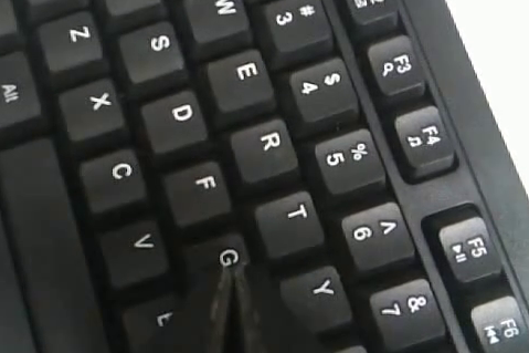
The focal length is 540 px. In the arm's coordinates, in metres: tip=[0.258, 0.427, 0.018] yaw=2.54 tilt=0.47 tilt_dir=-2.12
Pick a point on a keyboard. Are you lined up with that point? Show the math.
Keyboard: pixel (146, 111)
Where the gripper would land: (232, 329)
Gap right in the image ≈ -0.023 m
Gap up in the image ≈ 0.052 m
Image right, in the arm's axes = (cos(yaw), sin(yaw)) = (cos(2.54), sin(2.54)) = (-0.824, 0.566)
Image up, in the arm's axes = (-sin(yaw), cos(yaw)) = (-0.566, -0.824)
Move = gap right × image right + gap up × image up = -0.023 × (-0.824, 0.566) + 0.052 × (-0.566, -0.824) = (-0.010, -0.056) m
New position = tip + move = (0.258, 0.427) + (-0.010, -0.056) = (0.248, 0.371) m
Length of the move = √((-0.010)² + (-0.056)²) = 0.057 m
Lined up (within 0.02 m)? 0.057 ≥ 0.02, so no
